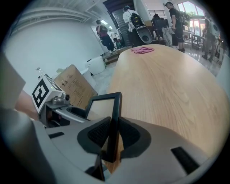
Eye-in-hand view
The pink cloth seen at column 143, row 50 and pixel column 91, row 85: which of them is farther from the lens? pixel column 91, row 85
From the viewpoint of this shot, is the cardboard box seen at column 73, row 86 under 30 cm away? no
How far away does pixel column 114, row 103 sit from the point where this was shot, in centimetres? 12.5 cm
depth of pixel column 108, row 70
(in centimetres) 154.6 cm
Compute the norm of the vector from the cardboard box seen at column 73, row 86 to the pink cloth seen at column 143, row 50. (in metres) 0.777 m
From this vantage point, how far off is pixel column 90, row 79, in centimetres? 111.3 cm
